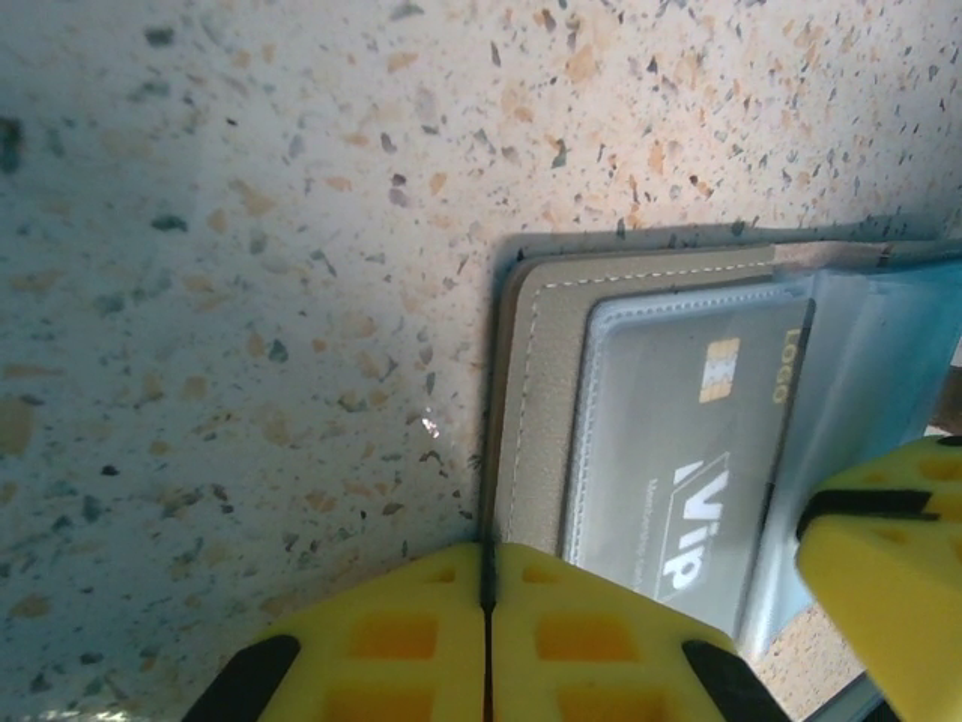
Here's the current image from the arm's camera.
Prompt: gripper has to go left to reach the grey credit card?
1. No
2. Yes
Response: 1

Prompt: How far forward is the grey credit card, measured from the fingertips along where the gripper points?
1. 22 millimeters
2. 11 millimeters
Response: 1

